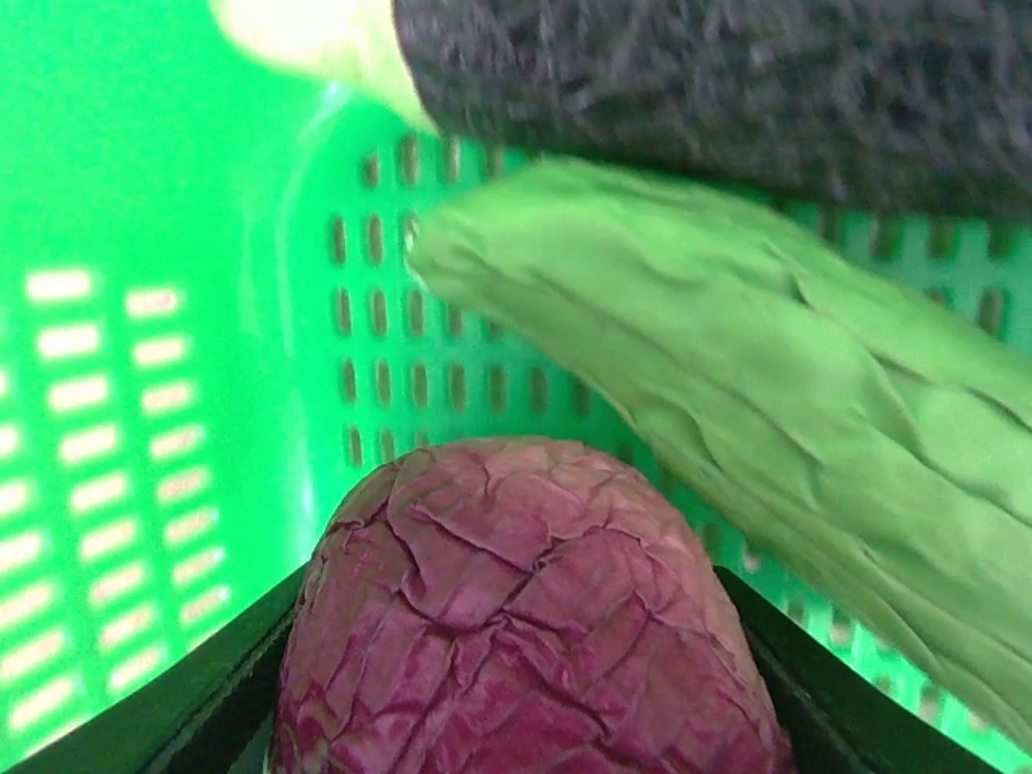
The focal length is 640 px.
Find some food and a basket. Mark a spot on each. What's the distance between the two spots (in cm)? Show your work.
Food: pixel (513, 611), depth: about 6.4 cm
Basket: pixel (223, 345), depth: about 10.1 cm
Difference in the image plane: about 5.5 cm
Depth difference = 10.1 - 6.4 = 3.7 cm
Total distance = sqrt(difference in the image plane^2 + depth difference^2) = sqrt(5.5^2 + 3.7^2) = 6.6 cm
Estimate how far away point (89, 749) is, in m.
0.05
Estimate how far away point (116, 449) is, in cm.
8.9
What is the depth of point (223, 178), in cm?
9.1
